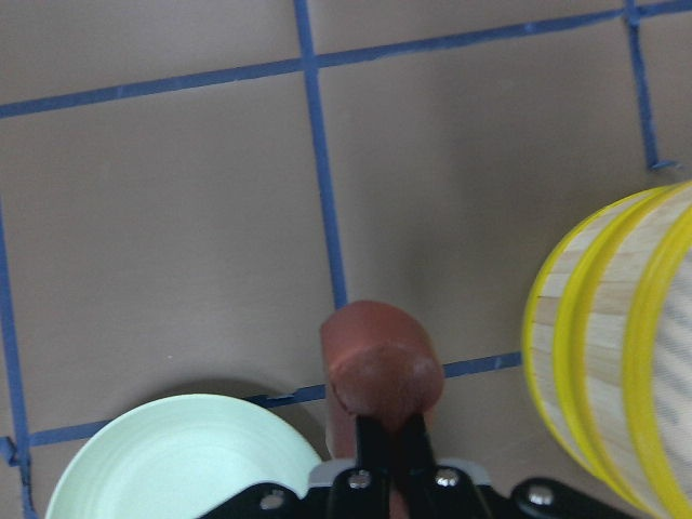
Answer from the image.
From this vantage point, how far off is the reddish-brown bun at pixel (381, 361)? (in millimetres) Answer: 146 mm.
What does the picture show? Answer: A black gripper is at a rounded reddish-brown object on a surface marked with blue lines, with a white dish to the left and a round, yellow-rimmed object to the right.
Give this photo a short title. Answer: Gripper at work over a taped grid
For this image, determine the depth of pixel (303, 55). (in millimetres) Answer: 376 mm.
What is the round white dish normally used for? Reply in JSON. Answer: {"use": "holding or serving food"}
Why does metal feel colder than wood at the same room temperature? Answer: Metal conducts heat away from your skin faster than wood does.
